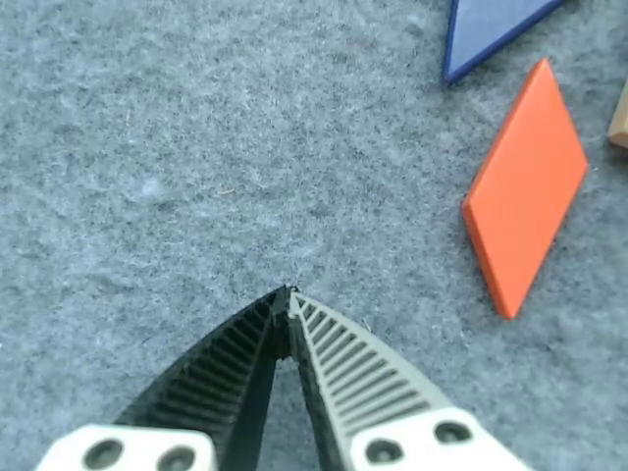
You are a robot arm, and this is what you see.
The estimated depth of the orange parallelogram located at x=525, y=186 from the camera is 0.12m.
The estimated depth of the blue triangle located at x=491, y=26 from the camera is 0.13m.
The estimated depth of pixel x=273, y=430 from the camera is 0.13m.
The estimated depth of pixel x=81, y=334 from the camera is 0.14m.
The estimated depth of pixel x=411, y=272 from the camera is 0.13m.
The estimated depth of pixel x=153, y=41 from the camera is 0.14m.
